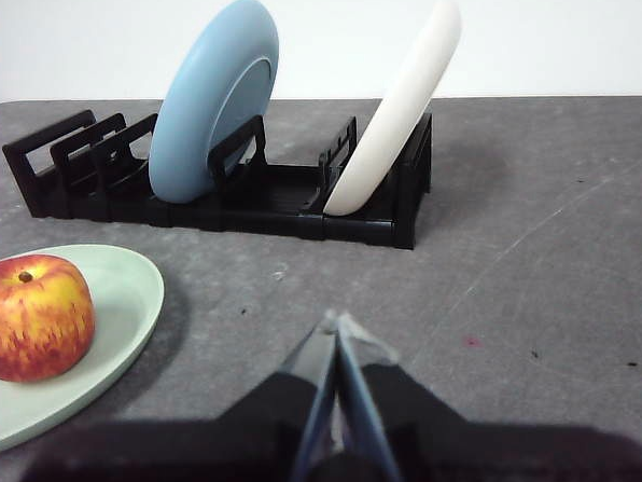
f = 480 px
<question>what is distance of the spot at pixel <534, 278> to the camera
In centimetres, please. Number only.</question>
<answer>35</answer>
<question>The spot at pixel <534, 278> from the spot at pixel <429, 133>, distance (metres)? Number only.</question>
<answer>0.17</answer>
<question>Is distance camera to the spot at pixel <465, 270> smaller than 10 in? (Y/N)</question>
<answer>N.</answer>
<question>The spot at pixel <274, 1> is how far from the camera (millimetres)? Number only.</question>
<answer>738</answer>
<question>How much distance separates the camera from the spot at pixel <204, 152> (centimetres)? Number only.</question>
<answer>41</answer>
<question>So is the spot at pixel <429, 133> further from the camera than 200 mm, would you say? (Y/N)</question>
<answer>Y.</answer>
